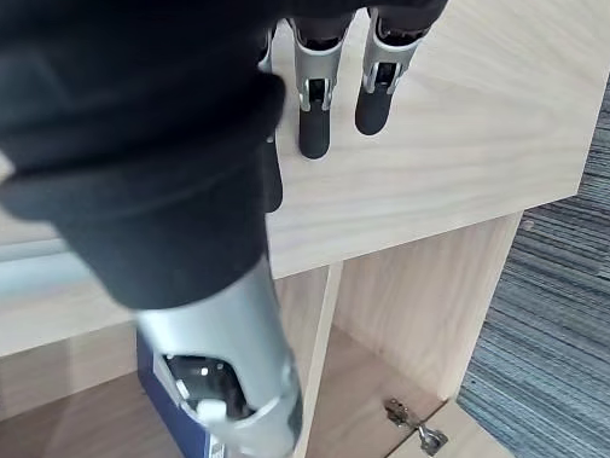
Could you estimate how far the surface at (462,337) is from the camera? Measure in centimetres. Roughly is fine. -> about 66 centimetres
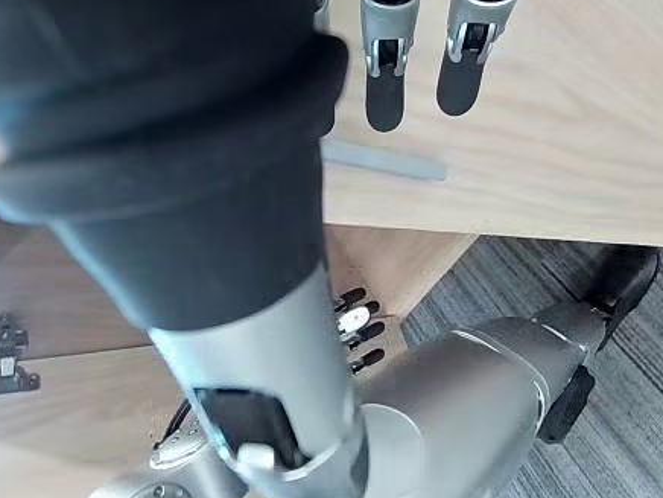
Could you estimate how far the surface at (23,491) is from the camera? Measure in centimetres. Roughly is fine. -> about 49 centimetres
